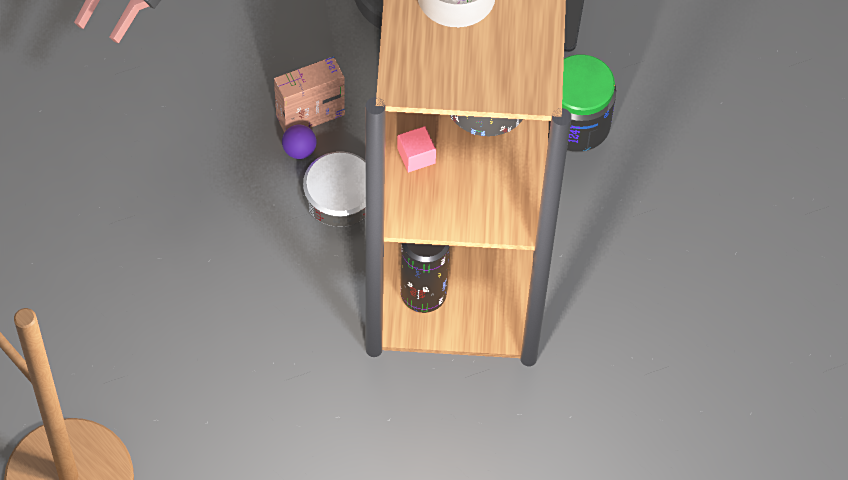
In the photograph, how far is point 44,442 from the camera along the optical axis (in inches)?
108.40

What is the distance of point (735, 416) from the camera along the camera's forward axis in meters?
2.800

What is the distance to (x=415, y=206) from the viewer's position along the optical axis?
2605 mm

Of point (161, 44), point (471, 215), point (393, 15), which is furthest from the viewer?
point (161, 44)

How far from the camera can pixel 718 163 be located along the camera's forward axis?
116.17 inches

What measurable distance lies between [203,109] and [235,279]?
230 millimetres

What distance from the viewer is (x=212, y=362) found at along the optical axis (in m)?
2.818

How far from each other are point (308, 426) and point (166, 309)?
21.8cm

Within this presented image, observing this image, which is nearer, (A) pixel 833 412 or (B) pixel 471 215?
(B) pixel 471 215

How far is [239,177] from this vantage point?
9.609 ft

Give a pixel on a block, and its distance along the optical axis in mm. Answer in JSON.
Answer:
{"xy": [416, 149], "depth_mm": 2601}

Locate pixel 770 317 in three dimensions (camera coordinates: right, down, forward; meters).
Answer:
(0.395, 0.088, 2.858)

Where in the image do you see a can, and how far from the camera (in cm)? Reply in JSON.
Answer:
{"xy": [424, 276], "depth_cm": 275.7}

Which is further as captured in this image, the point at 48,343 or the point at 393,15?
the point at 48,343

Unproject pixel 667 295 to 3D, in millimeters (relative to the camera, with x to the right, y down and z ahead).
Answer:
(279, 64, 2869)

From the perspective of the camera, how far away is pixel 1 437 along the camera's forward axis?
277.0 cm

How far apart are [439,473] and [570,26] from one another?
0.600 m

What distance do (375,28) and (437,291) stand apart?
0.395 meters

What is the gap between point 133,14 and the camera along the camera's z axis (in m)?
2.679
